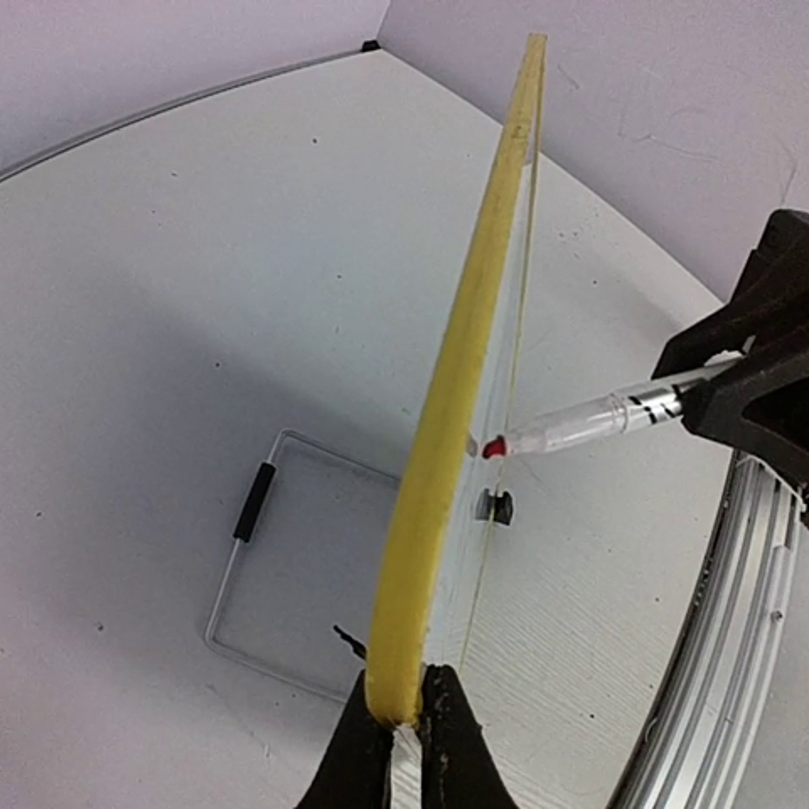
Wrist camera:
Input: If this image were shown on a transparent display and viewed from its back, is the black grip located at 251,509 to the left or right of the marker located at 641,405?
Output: right
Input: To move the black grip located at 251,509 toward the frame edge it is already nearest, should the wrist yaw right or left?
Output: right
